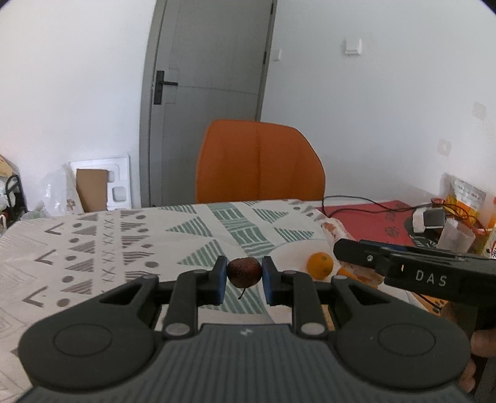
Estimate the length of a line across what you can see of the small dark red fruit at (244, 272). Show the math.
Actual size ≈ 1.9 cm
Edge pixels: (239, 258), (250, 287)
Apparent size = √((250 - 239)² + (287 - 258)²) = 31 px
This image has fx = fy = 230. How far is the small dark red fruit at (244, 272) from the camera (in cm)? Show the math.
Distance = focal length × actual size / apparent size = 230 × 1.9 / 31 = 14.1 cm
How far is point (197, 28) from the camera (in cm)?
119.0
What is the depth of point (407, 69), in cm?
61.2
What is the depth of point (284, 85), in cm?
136.9
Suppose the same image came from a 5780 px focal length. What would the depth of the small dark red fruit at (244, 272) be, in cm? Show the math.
Distance = focal length × actual size / apparent size = 5780 × 1.9 / 31 = 354.3 cm
